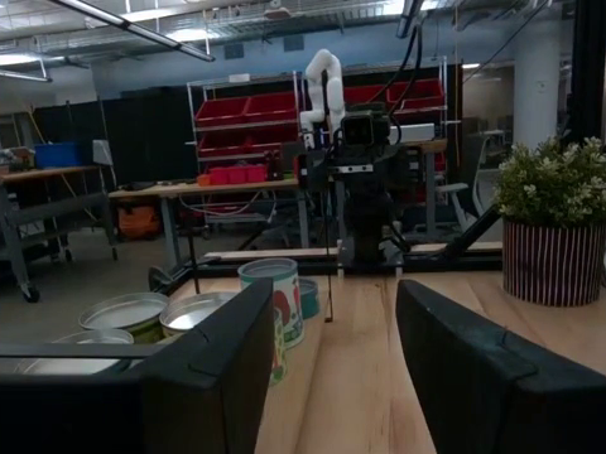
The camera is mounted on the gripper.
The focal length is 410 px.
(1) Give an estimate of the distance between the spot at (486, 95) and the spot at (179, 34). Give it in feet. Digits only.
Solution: 12.4
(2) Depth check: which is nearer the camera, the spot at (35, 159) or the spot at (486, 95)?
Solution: spot at (35, 159)
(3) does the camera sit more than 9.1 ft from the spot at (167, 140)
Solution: yes
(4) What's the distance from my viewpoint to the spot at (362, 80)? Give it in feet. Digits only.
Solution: 14.2
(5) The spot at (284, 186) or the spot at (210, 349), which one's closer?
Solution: spot at (210, 349)
